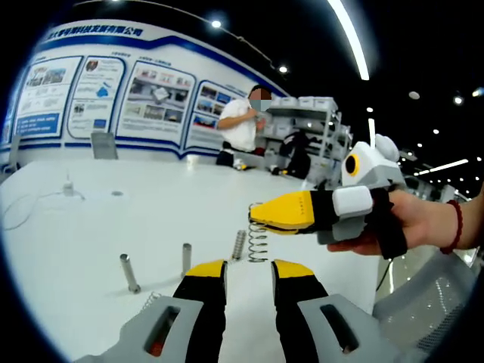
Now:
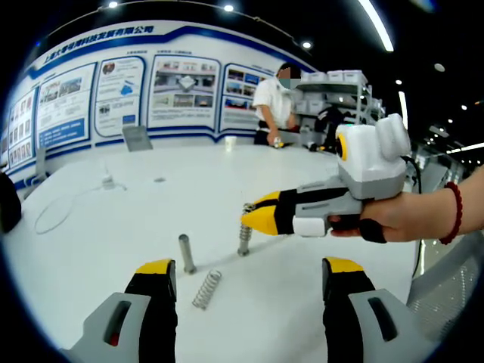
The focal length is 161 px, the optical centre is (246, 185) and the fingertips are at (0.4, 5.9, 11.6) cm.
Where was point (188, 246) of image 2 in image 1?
[129, 266]
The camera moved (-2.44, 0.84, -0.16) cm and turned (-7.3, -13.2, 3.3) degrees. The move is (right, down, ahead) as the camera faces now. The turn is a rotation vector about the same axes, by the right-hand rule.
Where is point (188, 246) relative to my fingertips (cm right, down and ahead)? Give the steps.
Same point in image 1: (129, 266)
Lens distortion: too large to triangulate
Estimated depth ≈ 15.9 cm
Right of the camera ≈ -6.3 cm
Down from the camera ≈ 6.7 cm
Offset = (right, down, depth) - fingertips = (-6.3, 6.7, 15.9) - (0.4, 5.9, 11.6) = (-6.7, 0.8, 4.3) cm
Would the fingertips close on that exact spot? no
